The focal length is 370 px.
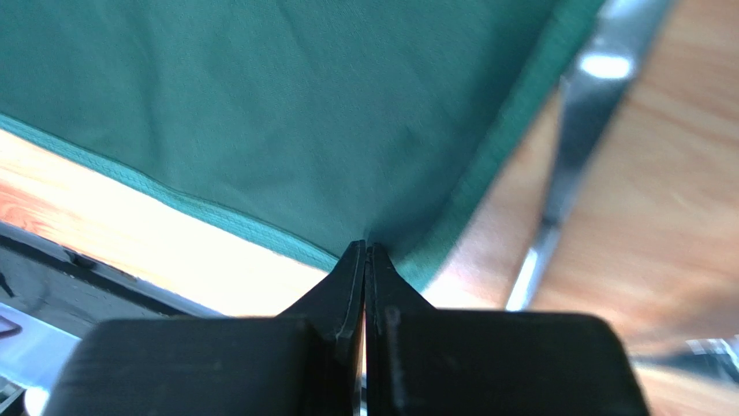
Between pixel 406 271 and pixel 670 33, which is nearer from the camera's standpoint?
pixel 670 33

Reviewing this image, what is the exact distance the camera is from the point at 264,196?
0.161 metres

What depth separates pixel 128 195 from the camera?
0.195m

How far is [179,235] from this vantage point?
0.665ft

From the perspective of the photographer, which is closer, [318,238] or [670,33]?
[670,33]

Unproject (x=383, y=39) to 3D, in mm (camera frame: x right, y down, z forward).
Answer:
(5, -47, 105)

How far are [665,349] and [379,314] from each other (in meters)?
0.129

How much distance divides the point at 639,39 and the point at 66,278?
0.383m

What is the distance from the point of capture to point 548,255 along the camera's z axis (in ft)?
0.419

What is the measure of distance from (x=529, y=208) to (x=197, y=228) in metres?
0.158

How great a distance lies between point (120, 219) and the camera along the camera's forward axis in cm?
21.3

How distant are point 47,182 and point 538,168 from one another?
261 mm

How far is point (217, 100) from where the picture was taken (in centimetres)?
13.8

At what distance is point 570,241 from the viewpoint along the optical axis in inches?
4.82

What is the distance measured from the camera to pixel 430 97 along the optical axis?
110 millimetres

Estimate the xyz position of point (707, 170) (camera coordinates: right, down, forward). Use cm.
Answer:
(8.9, -1.0, 9.6)

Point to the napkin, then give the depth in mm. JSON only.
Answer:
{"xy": [303, 104], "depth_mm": 126}

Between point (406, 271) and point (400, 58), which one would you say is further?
point (406, 271)
